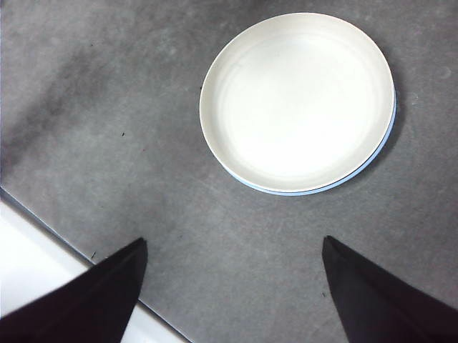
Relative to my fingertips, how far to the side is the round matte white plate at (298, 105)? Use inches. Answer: 3 in right
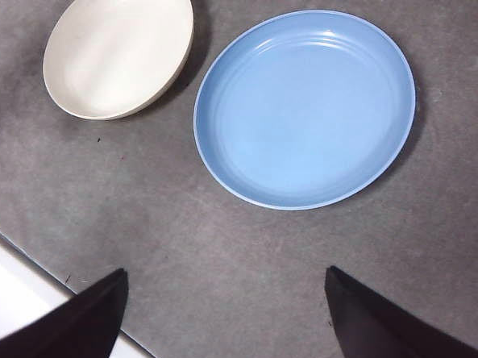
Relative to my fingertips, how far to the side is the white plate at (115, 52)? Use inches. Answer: 5 in left
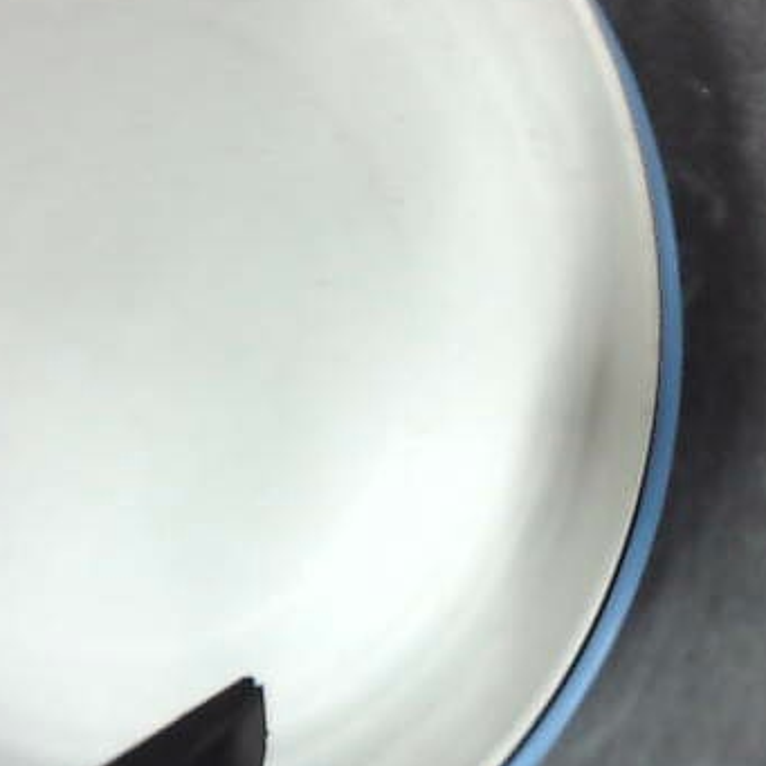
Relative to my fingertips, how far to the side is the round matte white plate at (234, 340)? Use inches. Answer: 2 in left
